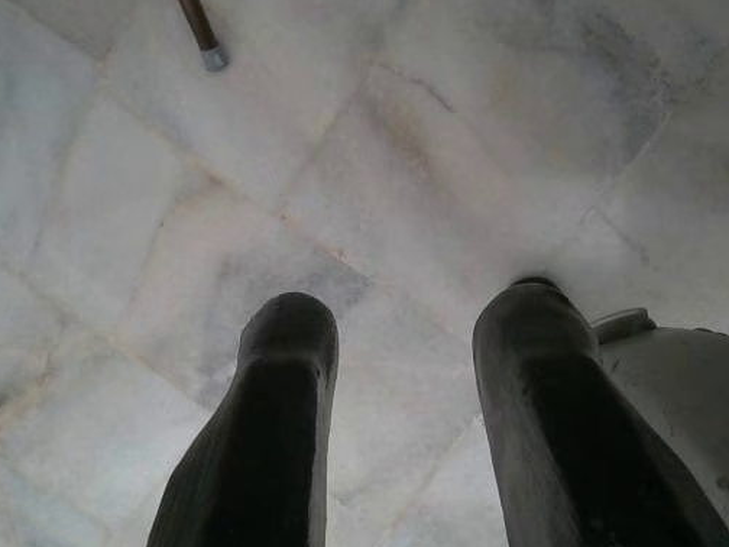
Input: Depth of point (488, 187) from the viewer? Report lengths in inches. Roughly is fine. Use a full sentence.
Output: The distance between the lens and point (488, 187) is 23 in.
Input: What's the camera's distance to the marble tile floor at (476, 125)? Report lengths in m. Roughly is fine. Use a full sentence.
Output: The camera is separated from the marble tile floor at (476, 125) by 0.58 m.
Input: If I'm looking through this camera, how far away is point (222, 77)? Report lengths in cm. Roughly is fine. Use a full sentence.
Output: The range from the camera to point (222, 77) is 62 cm.
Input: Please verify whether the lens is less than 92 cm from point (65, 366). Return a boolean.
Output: True
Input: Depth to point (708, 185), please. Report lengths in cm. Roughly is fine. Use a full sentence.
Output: The range from the camera to point (708, 185) is 55 cm.
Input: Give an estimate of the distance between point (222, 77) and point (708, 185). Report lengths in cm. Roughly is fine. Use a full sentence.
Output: A string stretched from point (222, 77) to point (708, 185) would measure 49 cm.
